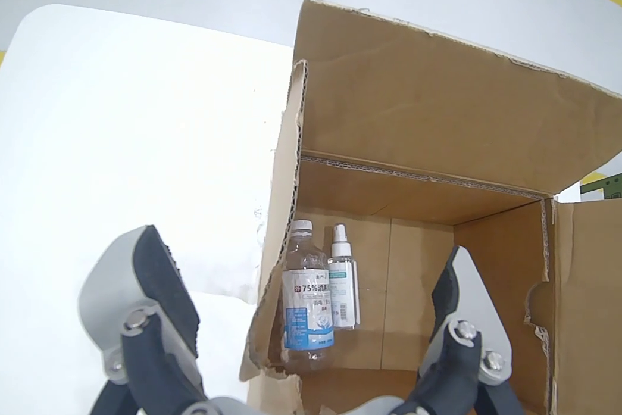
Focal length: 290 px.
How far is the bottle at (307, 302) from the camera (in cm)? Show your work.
Real size ≈ 18.4 cm
Opposite edges: (307, 371), (308, 220)
Size in pixels = sqrt((308 - 307)^2 + (371 - 220)^2) = 151 px
Distance = focal length * real size / size in pixels = 290 * 18.4 / 151 = 35.3 cm
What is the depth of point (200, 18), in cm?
109.8
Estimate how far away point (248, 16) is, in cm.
114.0
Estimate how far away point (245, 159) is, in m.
0.41
